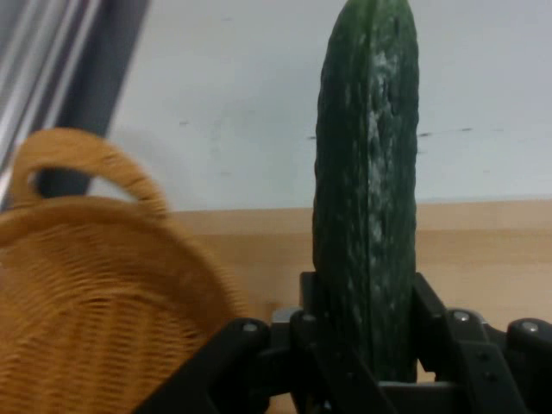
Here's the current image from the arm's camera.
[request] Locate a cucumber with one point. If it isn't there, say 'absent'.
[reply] [366, 190]
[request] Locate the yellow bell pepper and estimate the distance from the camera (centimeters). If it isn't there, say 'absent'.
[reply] absent
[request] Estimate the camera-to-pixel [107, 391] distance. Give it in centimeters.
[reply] About 34.2 centimeters.
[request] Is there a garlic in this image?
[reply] nope
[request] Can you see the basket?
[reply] yep
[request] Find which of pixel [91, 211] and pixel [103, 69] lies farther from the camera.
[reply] Pixel [103, 69], I'd say.
